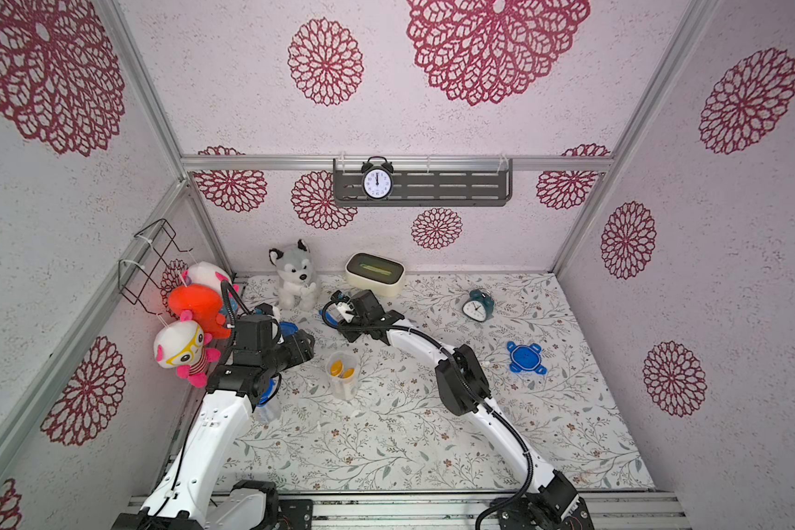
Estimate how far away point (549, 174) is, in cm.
100.2
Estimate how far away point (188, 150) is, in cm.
93.2
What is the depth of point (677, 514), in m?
0.771
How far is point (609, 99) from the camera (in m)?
0.846
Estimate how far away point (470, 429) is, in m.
0.888
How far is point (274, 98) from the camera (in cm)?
83.4
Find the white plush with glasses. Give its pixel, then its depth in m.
(181, 343), 0.821 m
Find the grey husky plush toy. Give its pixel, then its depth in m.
(299, 286), 1.058 m
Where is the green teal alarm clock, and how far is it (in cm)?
(479, 305), 106.8 cm
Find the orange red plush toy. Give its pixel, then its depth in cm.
(189, 302), 89.8 cm
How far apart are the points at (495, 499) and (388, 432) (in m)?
0.286
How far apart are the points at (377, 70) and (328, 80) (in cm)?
11.7
